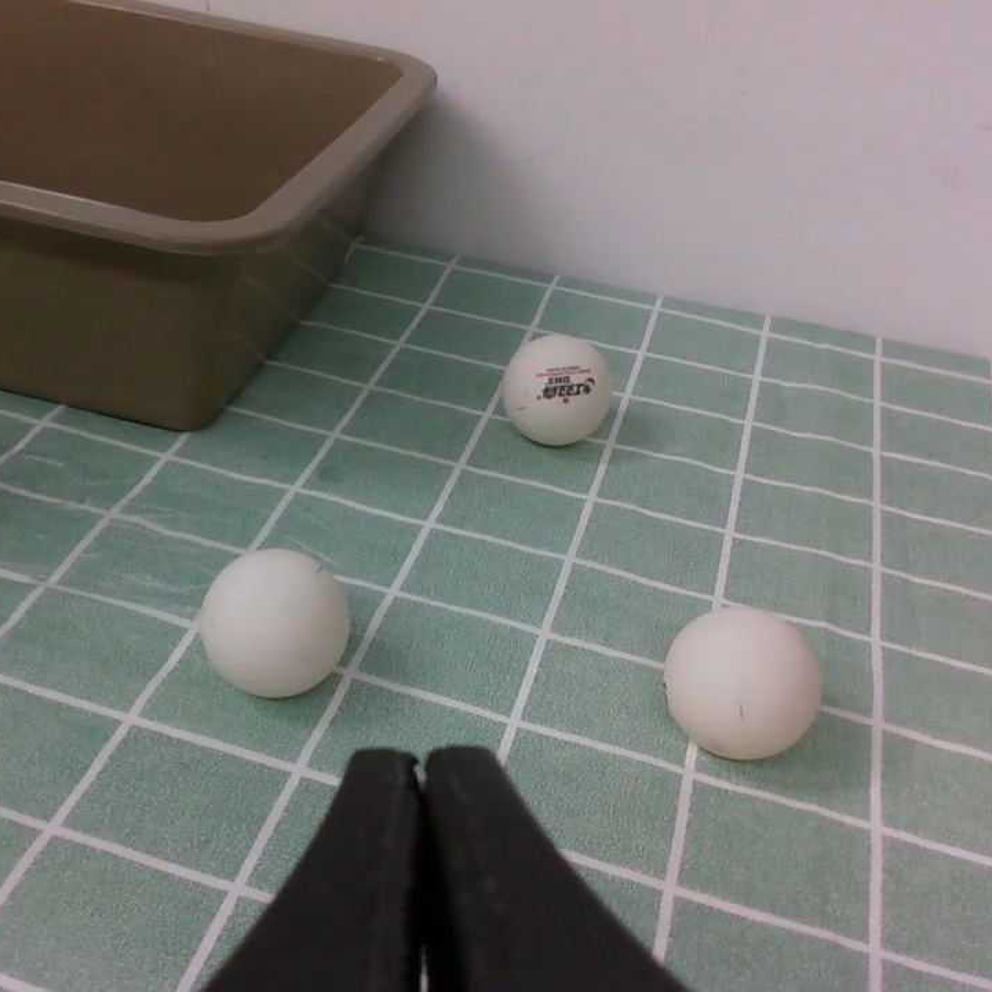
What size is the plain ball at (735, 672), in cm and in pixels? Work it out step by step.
Physical span ≈ 4.1 cm
Edge pixels: (699, 617), (787, 750)
Apparent span = √((787 - 699)² + (750 - 617)²) = 159 px
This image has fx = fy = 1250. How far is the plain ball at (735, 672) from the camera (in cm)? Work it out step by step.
Depth = focal length × physical span / apparent span = 1250 × 4.1 / 159 = 32.2 cm
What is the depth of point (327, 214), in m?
0.49
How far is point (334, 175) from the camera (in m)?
0.42
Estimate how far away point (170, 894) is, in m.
0.29
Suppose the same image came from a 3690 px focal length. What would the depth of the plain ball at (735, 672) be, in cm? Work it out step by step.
Depth = focal length × physical span / apparent span = 3690 × 4.1 / 159 = 95.2 cm
